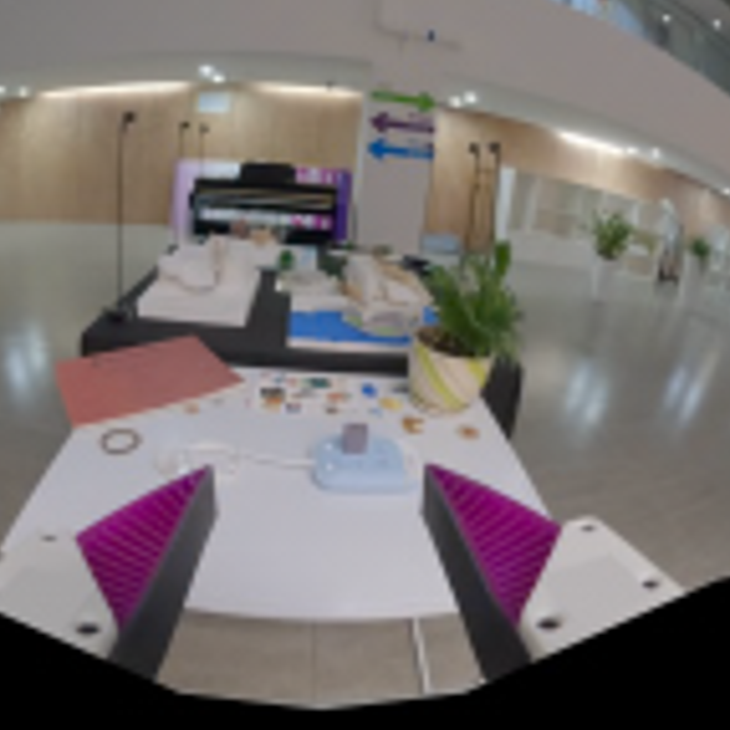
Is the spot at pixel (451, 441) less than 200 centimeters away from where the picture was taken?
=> yes
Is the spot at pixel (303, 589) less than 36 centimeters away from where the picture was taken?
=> no
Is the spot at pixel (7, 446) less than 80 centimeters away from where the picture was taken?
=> no
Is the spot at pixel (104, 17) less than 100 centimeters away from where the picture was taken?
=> no
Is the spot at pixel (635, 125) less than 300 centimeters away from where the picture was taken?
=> no
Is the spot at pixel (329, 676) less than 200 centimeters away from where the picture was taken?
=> yes
